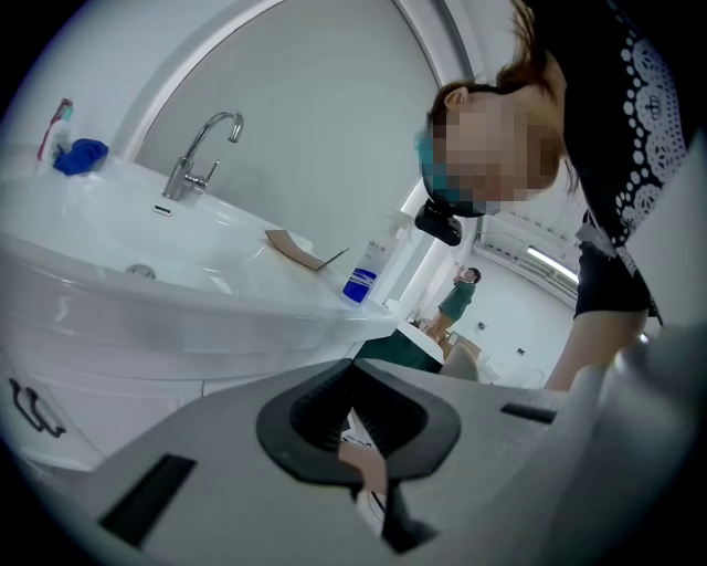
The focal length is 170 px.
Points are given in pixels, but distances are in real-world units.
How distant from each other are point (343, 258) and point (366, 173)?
60.1cm

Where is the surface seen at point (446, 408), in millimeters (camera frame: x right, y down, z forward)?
(33, 45, 45)

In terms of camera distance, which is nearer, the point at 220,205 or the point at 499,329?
the point at 220,205

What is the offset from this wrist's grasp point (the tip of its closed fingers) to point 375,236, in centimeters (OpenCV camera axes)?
(4.2, -15.3, 25.1)

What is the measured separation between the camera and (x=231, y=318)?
110 millimetres

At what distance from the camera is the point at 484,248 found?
3286 mm

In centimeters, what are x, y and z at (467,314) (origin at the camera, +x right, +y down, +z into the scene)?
(265.5, 78.6, 332.9)

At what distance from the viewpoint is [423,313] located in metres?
2.985

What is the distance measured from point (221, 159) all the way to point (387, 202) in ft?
3.590

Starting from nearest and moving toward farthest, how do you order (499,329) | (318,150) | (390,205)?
(318,150)
(390,205)
(499,329)

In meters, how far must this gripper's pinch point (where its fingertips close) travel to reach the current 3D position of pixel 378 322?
0.206

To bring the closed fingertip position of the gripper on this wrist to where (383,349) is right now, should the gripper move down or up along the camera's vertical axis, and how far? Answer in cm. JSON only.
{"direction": "down", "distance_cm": 33.4}

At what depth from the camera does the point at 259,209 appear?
64.6 centimetres

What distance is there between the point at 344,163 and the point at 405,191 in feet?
2.321

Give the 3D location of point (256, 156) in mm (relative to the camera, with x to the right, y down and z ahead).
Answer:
(-389, -504, 519)

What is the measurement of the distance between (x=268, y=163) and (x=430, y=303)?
311.4 centimetres

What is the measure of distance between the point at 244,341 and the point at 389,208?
1.357 meters

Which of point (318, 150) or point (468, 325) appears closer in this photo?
point (318, 150)

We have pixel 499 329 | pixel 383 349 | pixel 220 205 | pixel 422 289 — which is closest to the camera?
pixel 220 205

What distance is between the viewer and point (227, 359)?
0.524ft

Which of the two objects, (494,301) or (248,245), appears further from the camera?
(494,301)

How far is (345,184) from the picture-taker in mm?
883

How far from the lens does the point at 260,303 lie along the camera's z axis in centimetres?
14.1

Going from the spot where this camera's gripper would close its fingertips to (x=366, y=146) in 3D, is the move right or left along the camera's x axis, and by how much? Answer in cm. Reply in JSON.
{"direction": "right", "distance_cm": 7.1}

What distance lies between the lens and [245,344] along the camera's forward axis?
0.129 metres

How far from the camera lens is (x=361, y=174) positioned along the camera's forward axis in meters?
0.918

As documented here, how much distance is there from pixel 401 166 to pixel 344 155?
0.562 m
